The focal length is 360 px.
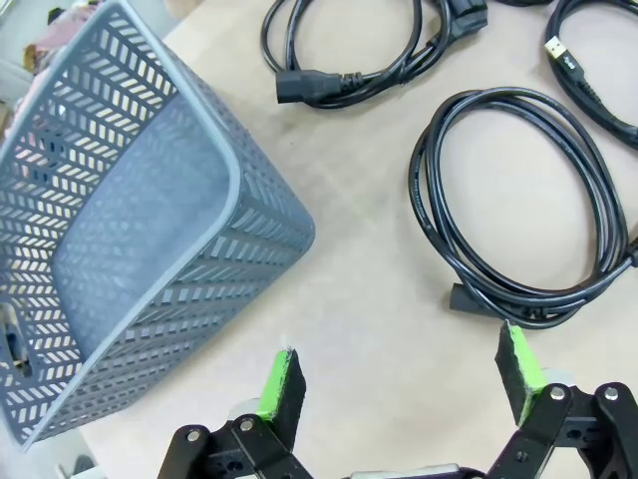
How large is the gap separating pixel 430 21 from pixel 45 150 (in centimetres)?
34.9

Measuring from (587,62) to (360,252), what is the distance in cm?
24.0

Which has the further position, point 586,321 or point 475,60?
point 475,60

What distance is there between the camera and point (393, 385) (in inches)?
8.88

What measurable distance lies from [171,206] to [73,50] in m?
0.16

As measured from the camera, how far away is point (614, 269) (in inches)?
6.67

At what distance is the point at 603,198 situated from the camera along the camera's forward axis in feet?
0.62

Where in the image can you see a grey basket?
[250,268]

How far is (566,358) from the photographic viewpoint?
19.1 centimetres

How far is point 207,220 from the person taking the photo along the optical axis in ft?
0.92

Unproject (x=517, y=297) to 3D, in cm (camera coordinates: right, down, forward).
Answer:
(11.3, 3.0, 18.4)

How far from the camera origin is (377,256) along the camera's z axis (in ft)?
0.78

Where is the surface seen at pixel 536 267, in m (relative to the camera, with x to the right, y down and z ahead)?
(0.141, 0.015, 0.205)

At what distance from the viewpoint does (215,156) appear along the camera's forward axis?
0.28 meters

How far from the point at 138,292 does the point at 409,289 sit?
0.23 metres

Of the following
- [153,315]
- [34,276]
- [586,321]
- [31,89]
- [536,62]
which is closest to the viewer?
[153,315]

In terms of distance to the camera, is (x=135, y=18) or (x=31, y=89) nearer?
(x=135, y=18)

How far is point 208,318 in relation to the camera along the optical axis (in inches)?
8.64
